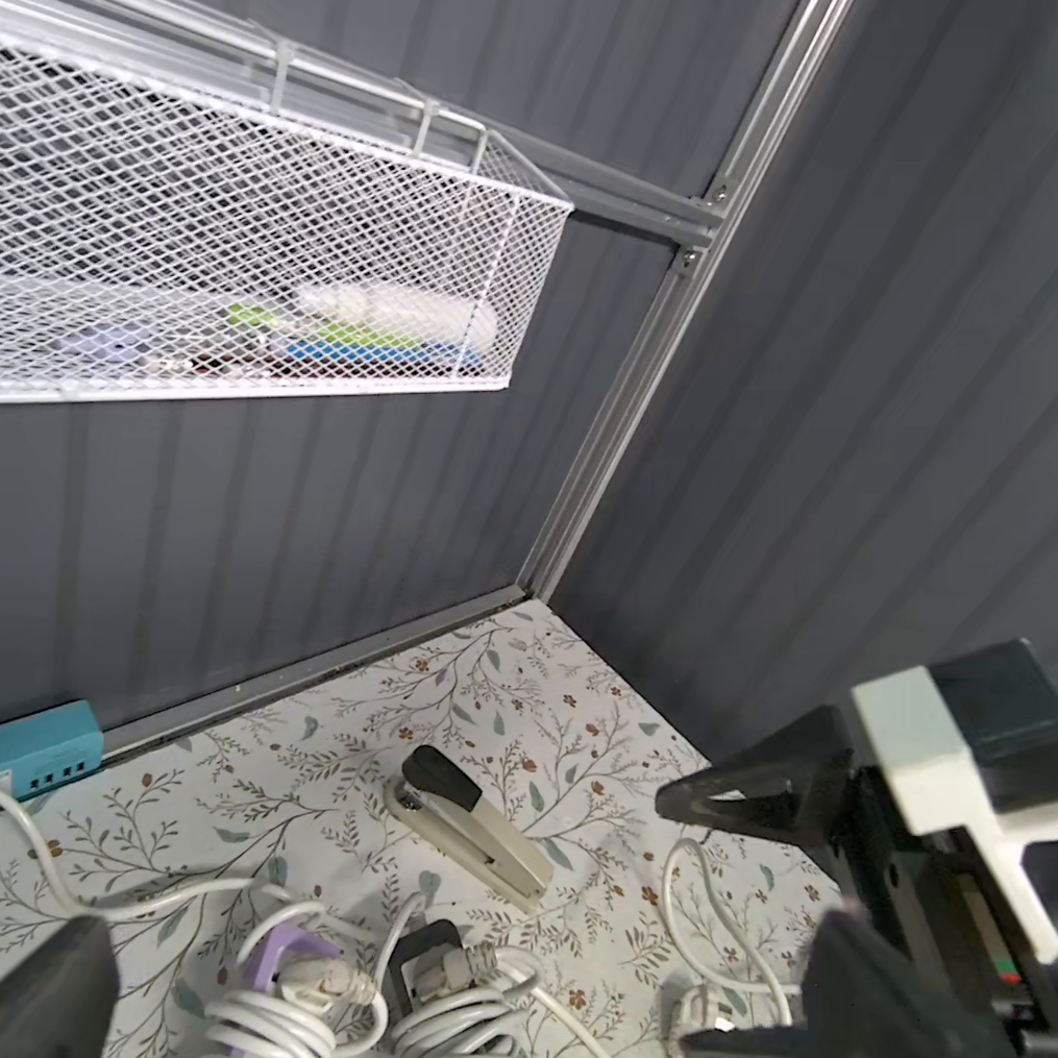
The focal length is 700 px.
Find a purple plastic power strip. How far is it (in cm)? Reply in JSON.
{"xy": [286, 940], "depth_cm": 42.3}
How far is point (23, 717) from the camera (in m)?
0.498
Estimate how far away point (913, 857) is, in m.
0.231
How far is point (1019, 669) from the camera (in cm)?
17.8
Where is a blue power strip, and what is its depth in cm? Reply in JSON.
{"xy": [43, 749], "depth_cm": 48.8}
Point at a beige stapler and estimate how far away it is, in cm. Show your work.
Pixel: (439, 802)
Opposite edges: (401, 772), (548, 882)
Span in pixels = √((548 − 401)² + (882 − 772)²) = 184 px
Actual span ≈ 14.1 cm
Depth = focal length × actual span ÷ span in pixels = 700 × 14.1 ÷ 184 = 53.6 cm
